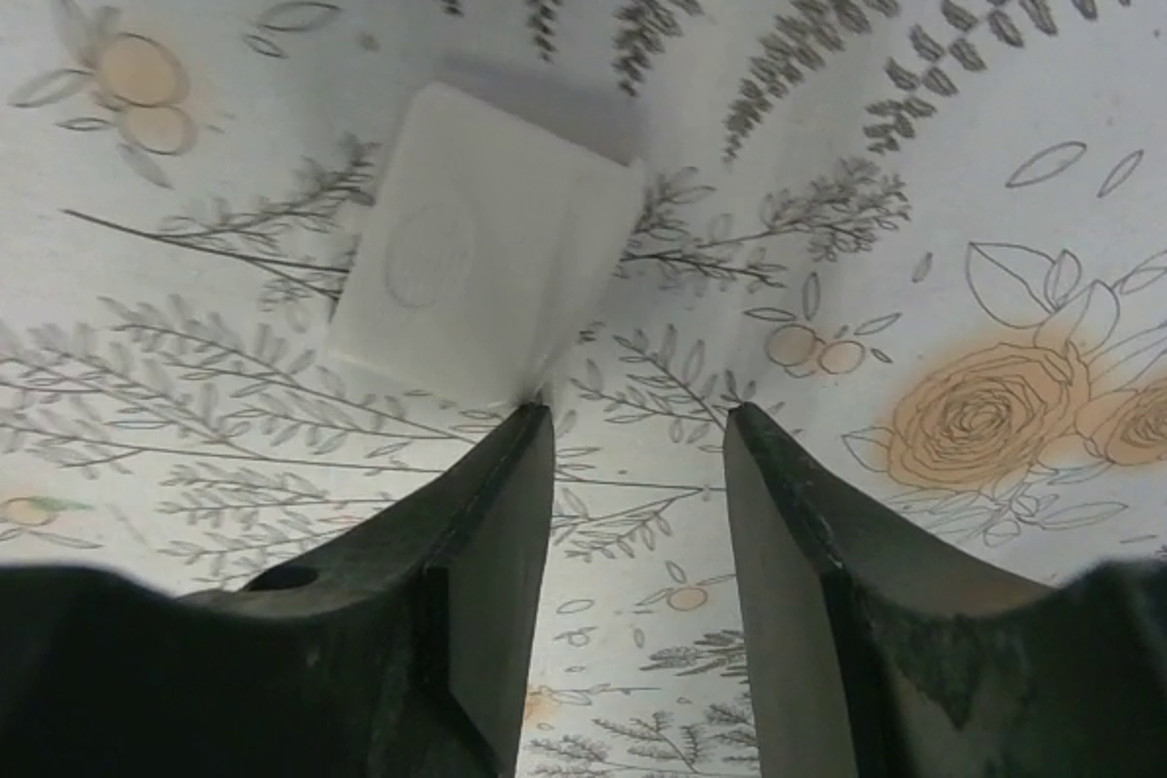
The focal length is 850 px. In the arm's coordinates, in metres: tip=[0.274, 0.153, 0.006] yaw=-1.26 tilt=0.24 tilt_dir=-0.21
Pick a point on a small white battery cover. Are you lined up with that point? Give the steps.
Small white battery cover: pixel (498, 228)
Going straight down, the gripper lands at: (634, 403)
Error right in the picture ≈ -0.019 m
Error up in the picture ≈ 0.041 m
Picture right, in the arm's axes = (cos(yaw), sin(yaw)) = (cos(-1.26), sin(-1.26)) = (0.306, -0.952)
Picture up, in the arm's axes = (-sin(yaw), cos(yaw)) = (0.952, 0.306)
Move = error right × picture right + error up × picture up = -0.019 × (0.306, -0.952) + 0.041 × (0.952, 0.306) = (0.033, 0.031) m
New position = tip + move = (0.274, 0.153) + (0.033, 0.031) = (0.307, 0.184) m
Length of the move = √(0.033² + 0.031²) = 0.045 m
Lined up (within 0.02 m)? 0.045 ≥ 0.02, so no
